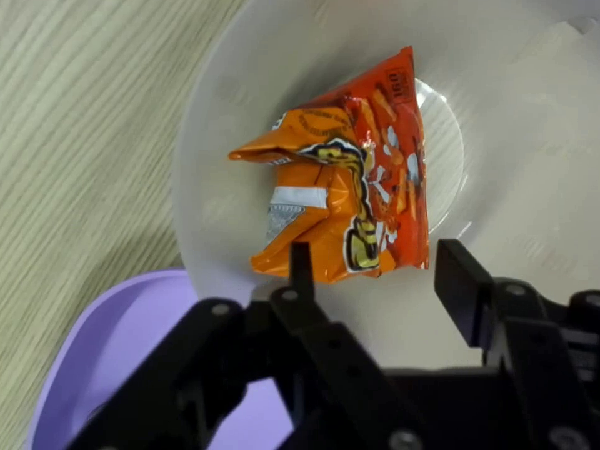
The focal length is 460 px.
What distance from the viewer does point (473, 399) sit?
0.289 ft

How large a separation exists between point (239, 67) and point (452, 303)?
115 mm

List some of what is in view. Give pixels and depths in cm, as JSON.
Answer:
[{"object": "bowl", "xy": [563, 188], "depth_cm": 24.3}, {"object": "snack bag", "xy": [347, 182], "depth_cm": 20.8}]

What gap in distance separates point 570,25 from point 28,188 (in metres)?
0.273

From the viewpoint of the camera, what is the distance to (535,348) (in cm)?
9.0

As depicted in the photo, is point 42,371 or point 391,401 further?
point 42,371

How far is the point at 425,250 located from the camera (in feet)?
0.837

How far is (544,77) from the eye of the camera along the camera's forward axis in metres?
0.224

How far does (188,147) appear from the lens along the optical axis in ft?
0.546

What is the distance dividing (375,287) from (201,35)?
171mm

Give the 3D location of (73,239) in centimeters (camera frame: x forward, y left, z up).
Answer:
(25.3, 12.7, -0.8)

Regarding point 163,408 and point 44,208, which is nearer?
point 163,408

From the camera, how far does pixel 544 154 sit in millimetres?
245

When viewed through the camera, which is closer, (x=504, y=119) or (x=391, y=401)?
(x=391, y=401)

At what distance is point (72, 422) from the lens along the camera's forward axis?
0.904ft

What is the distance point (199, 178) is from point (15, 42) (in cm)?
13.1

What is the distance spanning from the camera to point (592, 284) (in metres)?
0.231

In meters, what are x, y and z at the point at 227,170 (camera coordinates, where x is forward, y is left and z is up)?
(0.204, 0.033, 0.025)
